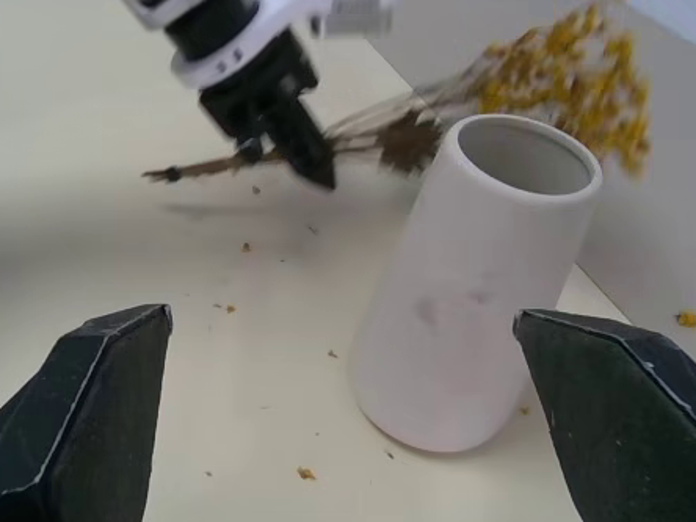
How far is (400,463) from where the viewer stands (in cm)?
27.8

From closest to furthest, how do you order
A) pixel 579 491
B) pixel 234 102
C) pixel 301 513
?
pixel 579 491 → pixel 301 513 → pixel 234 102

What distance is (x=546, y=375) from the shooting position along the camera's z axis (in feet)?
0.317

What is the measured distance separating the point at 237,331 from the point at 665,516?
0.852 feet

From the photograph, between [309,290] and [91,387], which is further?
[309,290]

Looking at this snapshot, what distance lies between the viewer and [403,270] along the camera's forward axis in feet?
0.803

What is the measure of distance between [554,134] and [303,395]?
159 mm

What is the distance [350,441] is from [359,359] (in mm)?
37

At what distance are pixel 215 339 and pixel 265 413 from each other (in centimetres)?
4.9

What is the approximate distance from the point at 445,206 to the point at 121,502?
0.167 m

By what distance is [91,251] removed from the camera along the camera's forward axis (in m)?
0.333

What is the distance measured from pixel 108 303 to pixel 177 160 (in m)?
0.130

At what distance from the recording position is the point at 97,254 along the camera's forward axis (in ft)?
1.092

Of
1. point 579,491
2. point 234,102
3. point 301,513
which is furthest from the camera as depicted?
point 234,102

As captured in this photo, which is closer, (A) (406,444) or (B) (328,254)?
(A) (406,444)

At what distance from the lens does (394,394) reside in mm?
267

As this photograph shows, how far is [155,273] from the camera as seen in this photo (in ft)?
1.083

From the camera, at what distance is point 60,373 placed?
6.7 cm

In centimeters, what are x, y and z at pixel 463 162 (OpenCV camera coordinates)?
(3.9, -3.4, 21.5)

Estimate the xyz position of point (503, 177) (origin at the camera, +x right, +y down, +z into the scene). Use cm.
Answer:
(6.0, -3.2, 24.5)

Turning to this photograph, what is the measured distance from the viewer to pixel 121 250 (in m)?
0.338

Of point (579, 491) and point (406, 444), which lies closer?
point (579, 491)

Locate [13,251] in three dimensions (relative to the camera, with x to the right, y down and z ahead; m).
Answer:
(-0.184, -0.005, 0.324)
